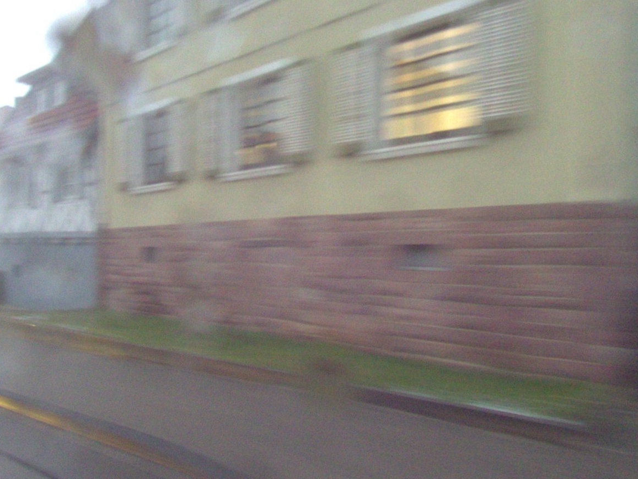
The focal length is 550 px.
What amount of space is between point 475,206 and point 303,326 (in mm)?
3029

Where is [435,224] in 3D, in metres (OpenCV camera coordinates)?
(1.41, -0.18, 7.09)

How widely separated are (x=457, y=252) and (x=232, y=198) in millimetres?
4094

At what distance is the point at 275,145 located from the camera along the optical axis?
9.92 metres

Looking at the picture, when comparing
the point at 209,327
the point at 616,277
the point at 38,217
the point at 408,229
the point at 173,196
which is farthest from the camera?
the point at 38,217

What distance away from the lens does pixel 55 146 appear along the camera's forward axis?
13.1 m

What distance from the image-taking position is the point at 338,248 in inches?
315

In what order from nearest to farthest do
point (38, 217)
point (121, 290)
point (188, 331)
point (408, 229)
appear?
point (408, 229)
point (188, 331)
point (121, 290)
point (38, 217)

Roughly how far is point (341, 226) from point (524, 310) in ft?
8.64

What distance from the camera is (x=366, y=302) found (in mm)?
7661

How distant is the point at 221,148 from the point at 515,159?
497 cm

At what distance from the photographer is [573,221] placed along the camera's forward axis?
6.16 meters

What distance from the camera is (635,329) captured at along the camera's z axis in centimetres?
590

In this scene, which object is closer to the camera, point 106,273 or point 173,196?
point 173,196

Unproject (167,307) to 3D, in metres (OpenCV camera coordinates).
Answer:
(-2.95, 1.29, 10.44)

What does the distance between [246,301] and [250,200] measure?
1653 mm

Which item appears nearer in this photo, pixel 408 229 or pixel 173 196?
pixel 408 229

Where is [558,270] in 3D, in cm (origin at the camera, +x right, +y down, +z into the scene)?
(247, 32, 621)

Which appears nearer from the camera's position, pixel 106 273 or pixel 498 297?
pixel 498 297

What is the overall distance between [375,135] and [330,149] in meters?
0.80

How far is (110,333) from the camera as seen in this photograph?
27.7 feet

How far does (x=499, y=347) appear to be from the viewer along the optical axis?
6.55 m

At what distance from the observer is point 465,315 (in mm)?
6804
